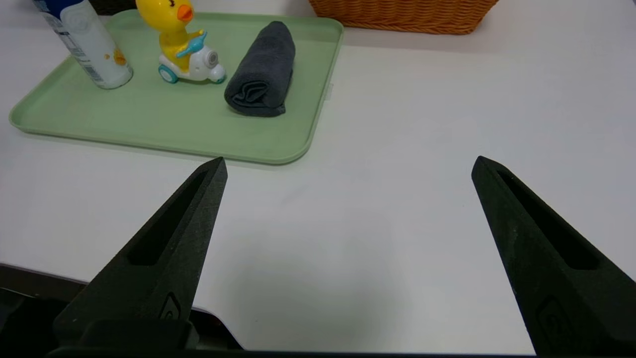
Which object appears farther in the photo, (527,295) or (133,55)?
(133,55)

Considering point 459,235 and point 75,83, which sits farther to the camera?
point 75,83

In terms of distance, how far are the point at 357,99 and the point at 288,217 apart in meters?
0.170

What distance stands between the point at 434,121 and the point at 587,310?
313 mm

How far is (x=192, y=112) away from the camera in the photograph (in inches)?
15.11

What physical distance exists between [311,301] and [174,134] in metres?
0.244

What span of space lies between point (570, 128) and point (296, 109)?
0.963 ft

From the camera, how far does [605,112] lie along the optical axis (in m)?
0.344

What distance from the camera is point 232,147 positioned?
346 millimetres

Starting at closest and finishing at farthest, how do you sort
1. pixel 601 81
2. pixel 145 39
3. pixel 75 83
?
1. pixel 601 81
2. pixel 75 83
3. pixel 145 39

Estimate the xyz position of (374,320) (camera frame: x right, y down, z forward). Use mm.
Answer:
(41, 105, 242)

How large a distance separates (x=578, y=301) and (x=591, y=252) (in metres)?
0.017

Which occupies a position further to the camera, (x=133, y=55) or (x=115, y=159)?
(x=133, y=55)

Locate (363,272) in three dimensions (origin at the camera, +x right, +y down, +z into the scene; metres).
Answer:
(0.035, 0.075, 0.263)

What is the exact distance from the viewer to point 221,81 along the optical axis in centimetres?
41.2

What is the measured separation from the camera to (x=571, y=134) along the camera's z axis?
1.084 ft

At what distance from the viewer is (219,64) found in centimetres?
40.1

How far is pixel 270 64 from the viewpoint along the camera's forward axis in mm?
344

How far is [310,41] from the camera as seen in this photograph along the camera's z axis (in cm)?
45.0

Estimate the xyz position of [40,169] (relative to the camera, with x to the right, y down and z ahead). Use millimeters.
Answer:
(-307, -13, 351)

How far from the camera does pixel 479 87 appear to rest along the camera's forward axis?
1.241 ft

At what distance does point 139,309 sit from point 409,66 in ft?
1.357

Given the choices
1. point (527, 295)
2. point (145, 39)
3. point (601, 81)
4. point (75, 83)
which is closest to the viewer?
point (527, 295)
